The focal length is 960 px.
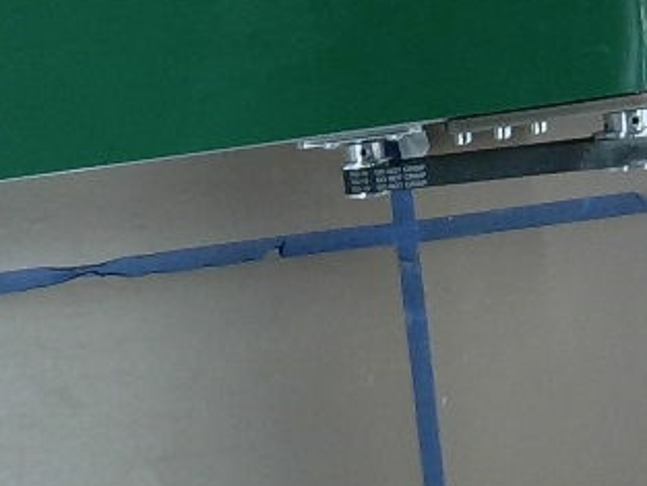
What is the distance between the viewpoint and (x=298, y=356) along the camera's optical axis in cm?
44.2

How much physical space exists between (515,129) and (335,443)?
0.176 m

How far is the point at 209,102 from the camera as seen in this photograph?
0.355 metres

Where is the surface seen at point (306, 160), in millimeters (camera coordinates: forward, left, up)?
(430, 7, 37)

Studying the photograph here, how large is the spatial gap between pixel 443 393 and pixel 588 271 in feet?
0.285

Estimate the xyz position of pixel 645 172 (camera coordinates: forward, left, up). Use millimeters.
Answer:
(425, -145, 31)

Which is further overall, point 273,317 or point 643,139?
point 273,317

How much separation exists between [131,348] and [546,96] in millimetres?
221

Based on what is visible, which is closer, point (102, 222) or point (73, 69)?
point (73, 69)

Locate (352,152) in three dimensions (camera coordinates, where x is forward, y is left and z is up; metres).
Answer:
(0.391, -0.012, 0.037)

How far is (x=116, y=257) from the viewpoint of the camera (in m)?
0.439

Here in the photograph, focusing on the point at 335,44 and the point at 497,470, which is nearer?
the point at 335,44

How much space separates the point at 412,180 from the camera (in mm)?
383

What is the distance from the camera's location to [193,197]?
0.434 m

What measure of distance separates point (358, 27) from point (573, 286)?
164mm

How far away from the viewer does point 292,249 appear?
435 millimetres

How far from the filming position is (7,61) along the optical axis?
0.356 metres

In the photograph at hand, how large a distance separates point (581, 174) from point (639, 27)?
3.63 inches

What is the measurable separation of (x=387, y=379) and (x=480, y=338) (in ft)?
0.154

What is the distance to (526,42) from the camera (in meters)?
0.349

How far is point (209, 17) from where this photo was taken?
352mm
